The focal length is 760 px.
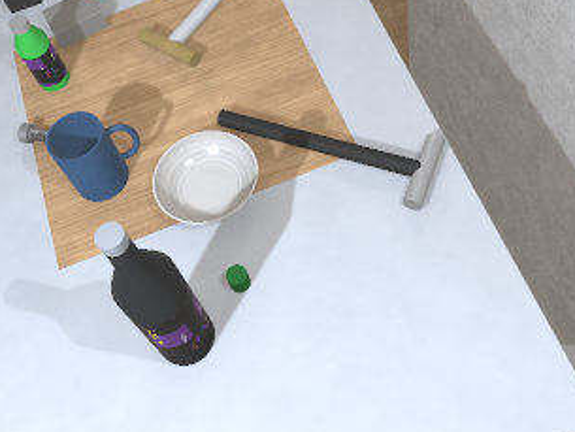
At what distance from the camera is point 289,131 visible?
3.591 feet

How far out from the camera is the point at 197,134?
1102 millimetres

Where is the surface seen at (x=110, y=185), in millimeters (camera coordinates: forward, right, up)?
(1091, -257, 44)

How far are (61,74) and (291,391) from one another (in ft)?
2.071

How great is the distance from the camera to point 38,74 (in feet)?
3.888

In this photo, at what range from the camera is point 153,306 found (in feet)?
2.672

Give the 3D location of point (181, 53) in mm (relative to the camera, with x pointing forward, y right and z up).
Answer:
(1193, -169, 258)

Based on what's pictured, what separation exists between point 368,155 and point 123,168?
1.170 feet

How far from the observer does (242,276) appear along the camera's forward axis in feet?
3.265

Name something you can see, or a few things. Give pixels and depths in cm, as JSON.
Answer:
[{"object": "bottle", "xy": [157, 299], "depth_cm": 81.2}, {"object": "box", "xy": [76, 17], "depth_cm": 124.4}, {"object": "bowl", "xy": [204, 178], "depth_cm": 110.3}]

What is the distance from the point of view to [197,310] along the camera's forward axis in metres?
0.908

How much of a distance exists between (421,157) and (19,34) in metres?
0.621

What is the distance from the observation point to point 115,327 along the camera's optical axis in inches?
40.15

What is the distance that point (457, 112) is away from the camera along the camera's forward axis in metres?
1.829
